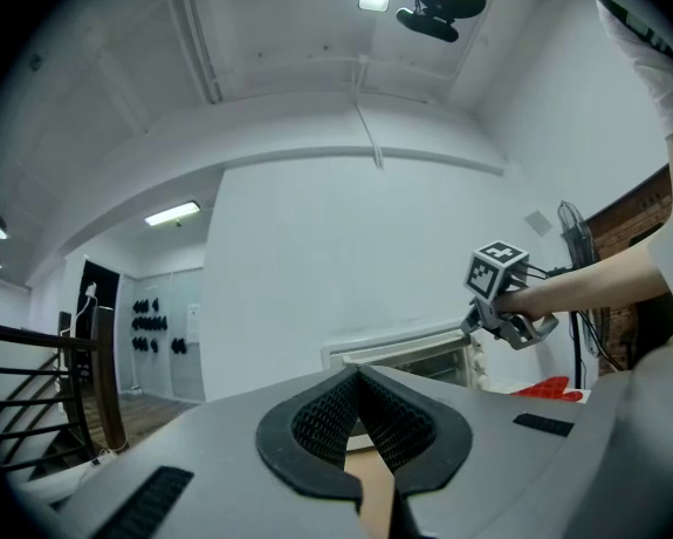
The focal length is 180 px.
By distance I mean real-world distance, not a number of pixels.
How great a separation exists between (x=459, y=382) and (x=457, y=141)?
1.750m

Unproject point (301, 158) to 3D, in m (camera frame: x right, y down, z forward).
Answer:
(-0.236, -0.720, 1.055)

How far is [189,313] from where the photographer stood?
8.445 ft

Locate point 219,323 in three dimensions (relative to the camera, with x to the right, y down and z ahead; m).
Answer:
(-0.550, 0.246, 0.732)

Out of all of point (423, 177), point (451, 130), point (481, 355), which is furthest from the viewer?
point (451, 130)

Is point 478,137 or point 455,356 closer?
point 455,356

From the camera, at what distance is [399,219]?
0.904 metres

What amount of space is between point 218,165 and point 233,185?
24.7cm

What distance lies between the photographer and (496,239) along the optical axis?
885mm

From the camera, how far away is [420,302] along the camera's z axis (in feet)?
2.506

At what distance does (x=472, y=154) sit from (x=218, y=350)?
7.093 ft

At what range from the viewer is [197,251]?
2.700 meters

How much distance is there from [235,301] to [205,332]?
21.9cm

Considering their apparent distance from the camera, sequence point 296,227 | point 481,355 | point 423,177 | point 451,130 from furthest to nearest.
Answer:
point 451,130
point 423,177
point 296,227
point 481,355

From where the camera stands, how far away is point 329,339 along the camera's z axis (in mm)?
715

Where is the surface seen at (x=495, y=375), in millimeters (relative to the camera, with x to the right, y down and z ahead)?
(838, 559, 629)

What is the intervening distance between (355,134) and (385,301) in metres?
1.155

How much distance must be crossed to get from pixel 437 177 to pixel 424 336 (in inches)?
44.71

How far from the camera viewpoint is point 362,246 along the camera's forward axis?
85.1 cm

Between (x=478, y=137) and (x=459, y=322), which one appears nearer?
(x=459, y=322)

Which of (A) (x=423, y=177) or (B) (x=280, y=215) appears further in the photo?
(A) (x=423, y=177)

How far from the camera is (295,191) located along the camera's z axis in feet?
3.151

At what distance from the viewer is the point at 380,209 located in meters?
0.924
